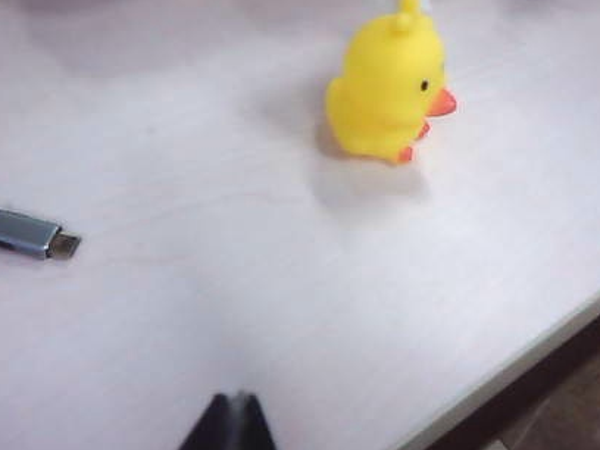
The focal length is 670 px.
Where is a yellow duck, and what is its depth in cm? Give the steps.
Pixel: (390, 86)
Edges: (341, 145), (436, 34)
Size in the image = sqrt((436 - 341)^2 + (145 - 34)^2) = 146 px
Actual size: about 5.0 cm
Depth = focal length * actual size / size in the image = 670 * 5.0 / 146 = 22.9 cm
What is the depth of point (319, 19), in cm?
30.2
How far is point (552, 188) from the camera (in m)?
0.236
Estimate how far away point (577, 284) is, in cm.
21.0
